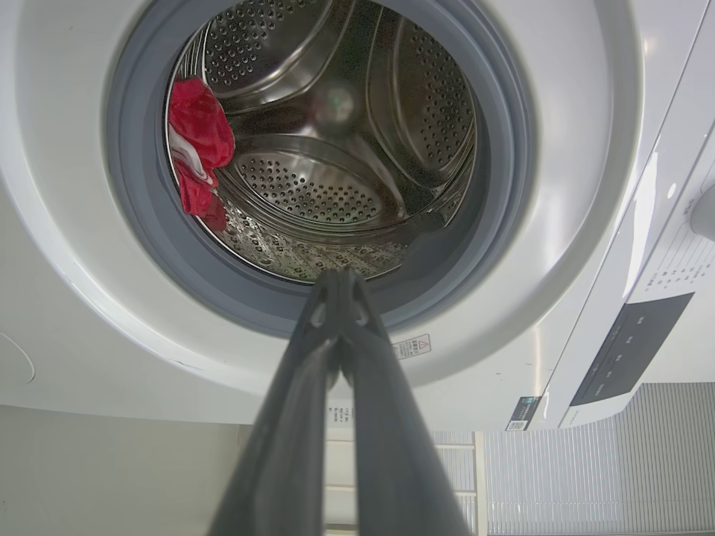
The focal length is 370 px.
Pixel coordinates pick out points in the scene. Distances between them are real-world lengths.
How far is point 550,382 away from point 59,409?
599 mm

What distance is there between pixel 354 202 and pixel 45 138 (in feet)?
1.662

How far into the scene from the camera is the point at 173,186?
37.6 cm

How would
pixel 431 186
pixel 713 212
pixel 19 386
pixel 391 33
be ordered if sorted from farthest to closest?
pixel 431 186 → pixel 391 33 → pixel 19 386 → pixel 713 212

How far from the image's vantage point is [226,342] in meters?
0.402

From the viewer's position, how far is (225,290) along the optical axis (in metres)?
0.369

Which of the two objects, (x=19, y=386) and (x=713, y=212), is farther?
(x=19, y=386)

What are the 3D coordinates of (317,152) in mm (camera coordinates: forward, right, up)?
(661, -73, 209)

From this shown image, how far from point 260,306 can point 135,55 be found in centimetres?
24.2

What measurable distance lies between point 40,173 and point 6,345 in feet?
0.758

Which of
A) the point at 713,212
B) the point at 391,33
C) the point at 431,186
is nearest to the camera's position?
the point at 713,212

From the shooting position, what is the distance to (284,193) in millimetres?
692

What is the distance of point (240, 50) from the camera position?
578 millimetres

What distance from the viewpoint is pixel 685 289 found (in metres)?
0.356

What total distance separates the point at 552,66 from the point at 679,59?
0.258ft

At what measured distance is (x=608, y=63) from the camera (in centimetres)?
24.2

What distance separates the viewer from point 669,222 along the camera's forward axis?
0.298m

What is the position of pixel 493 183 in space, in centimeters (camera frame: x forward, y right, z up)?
(29.5, 10.9, 6.8)

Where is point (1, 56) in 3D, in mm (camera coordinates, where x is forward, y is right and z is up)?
(236, -254, 151)

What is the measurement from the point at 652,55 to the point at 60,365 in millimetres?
612

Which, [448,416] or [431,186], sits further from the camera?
[431,186]

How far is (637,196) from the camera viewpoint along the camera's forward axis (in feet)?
0.931
